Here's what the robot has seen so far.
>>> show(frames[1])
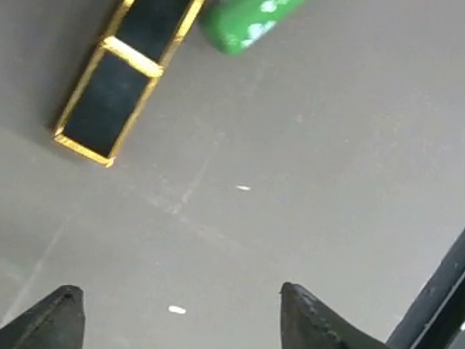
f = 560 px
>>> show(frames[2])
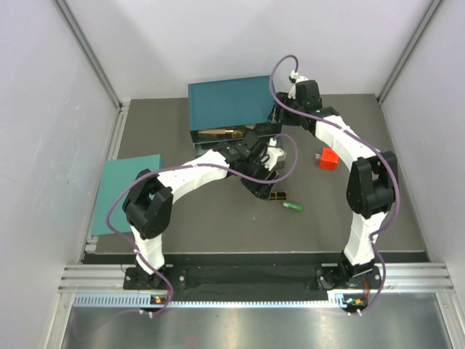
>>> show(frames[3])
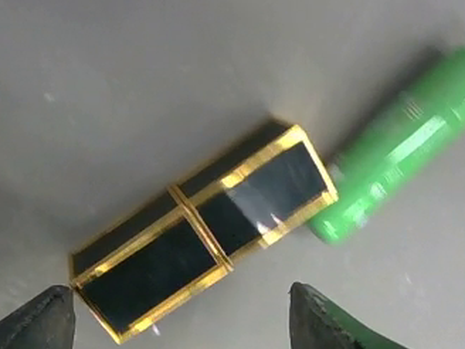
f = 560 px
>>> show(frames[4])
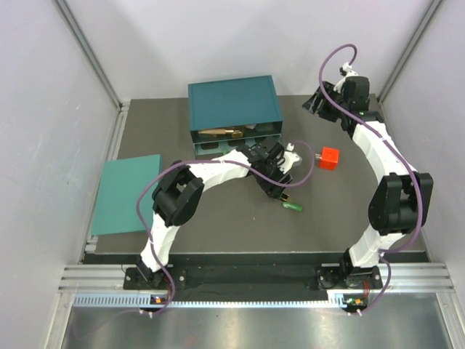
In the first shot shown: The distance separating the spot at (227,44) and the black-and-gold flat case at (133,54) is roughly 4 centimetres.
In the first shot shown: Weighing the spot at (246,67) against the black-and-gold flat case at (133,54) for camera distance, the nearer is the black-and-gold flat case at (133,54).
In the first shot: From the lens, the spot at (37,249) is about 21 centimetres away.
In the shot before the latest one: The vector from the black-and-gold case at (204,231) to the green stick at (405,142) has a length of 6 centimetres.
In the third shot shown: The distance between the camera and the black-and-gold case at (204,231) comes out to 15 centimetres.
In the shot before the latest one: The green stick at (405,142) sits 17 centimetres from the camera.
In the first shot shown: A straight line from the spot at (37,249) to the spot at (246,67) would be 11 centimetres long.
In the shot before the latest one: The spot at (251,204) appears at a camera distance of 15 centimetres.
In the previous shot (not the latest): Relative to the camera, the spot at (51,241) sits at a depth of 16 centimetres.
